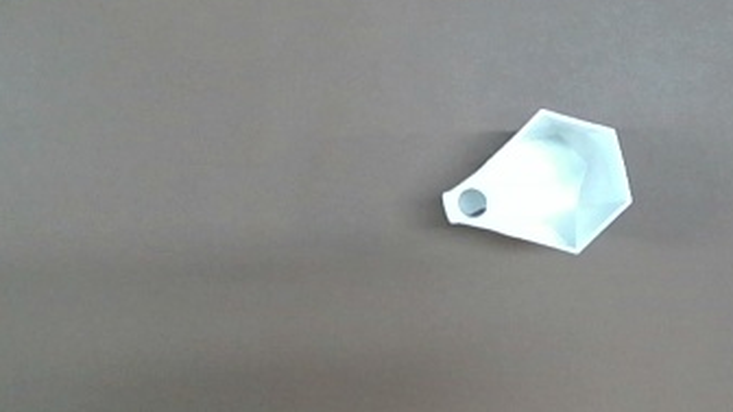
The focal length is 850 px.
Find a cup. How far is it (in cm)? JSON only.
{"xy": [544, 182], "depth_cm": 54.6}
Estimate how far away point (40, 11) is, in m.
0.576
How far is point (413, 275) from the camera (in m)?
0.601
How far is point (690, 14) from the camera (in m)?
0.578
